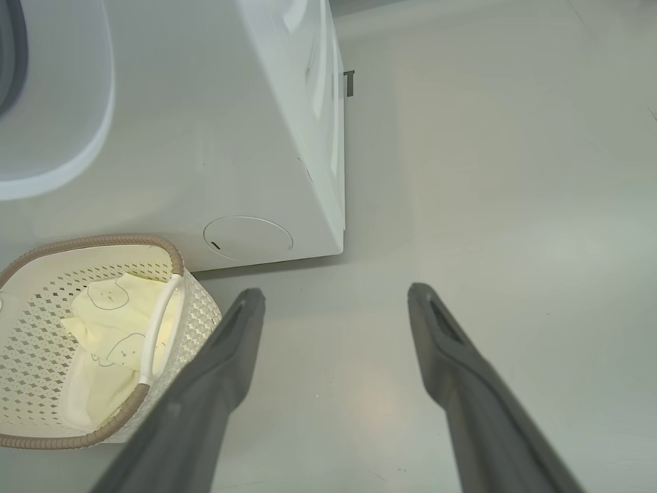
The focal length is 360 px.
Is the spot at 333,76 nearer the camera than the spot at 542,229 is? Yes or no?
No
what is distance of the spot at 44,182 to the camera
About 0.394m from the camera.
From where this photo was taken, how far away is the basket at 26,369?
Estimated at 0.481m.
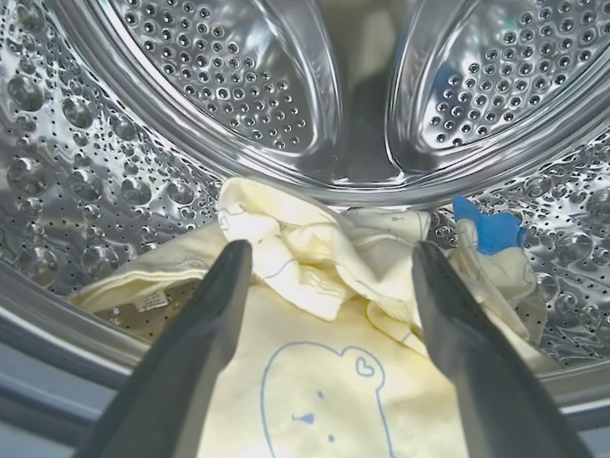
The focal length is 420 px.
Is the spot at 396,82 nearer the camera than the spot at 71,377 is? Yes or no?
No
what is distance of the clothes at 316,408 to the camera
About 0.164m from the camera.
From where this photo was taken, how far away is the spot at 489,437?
Estimated at 0.062m.
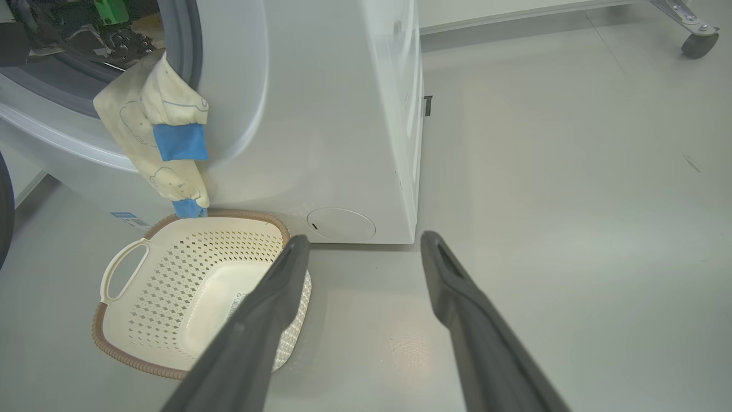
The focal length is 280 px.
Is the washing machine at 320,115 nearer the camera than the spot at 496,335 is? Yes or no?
No
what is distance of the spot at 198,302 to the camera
About 0.548m from the camera.
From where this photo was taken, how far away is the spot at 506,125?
Estimated at 0.630m.
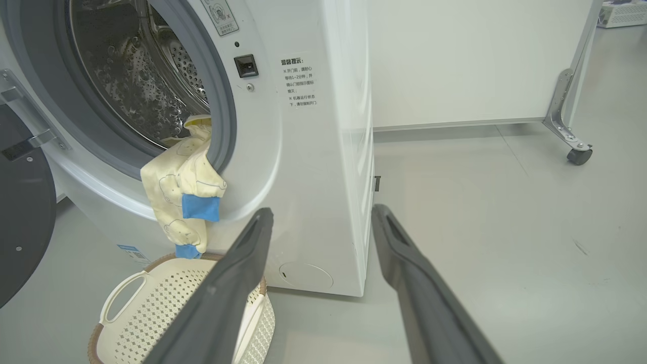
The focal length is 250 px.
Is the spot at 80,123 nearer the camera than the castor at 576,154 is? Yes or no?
Yes
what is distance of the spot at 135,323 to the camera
About 0.491m from the camera.
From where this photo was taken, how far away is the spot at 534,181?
Estimated at 0.733m.
